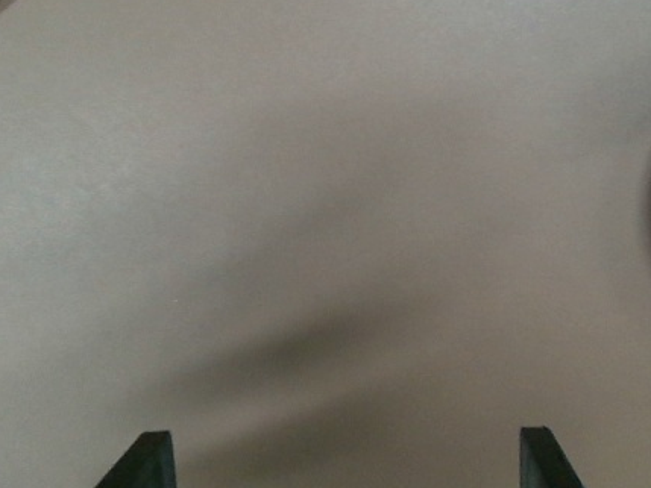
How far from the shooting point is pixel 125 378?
406mm

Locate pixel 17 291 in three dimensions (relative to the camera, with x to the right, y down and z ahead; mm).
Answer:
(-195, 30, 396)

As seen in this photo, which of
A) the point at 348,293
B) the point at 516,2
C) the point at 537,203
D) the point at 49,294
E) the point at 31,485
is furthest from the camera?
the point at 31,485

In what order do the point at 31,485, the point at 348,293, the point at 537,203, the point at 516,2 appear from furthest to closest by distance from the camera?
the point at 31,485 > the point at 348,293 > the point at 537,203 > the point at 516,2

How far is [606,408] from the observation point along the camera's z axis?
1.196 feet

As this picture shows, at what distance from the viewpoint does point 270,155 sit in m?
0.343

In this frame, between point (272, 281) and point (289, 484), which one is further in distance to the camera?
point (289, 484)

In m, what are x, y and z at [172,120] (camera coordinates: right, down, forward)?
(-0.087, -0.071, 0.345)

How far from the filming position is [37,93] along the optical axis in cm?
35.1

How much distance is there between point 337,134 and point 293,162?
0.101 feet

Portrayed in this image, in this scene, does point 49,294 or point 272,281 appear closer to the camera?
point 272,281

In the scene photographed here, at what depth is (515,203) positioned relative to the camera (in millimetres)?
330

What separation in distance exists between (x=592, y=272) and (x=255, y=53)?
0.762 feet

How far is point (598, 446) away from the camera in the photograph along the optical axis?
374 millimetres

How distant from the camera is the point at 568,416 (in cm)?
37.0

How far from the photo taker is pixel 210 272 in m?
0.372

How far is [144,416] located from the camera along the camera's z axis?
1.359 ft

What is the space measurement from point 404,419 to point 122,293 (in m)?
0.198

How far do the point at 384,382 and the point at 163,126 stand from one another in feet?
0.681

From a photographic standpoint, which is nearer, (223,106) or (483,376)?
(223,106)

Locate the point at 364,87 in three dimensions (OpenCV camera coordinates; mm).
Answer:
(22, -87, 322)

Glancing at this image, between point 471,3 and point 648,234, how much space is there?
167 mm

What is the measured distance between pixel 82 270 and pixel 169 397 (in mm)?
101
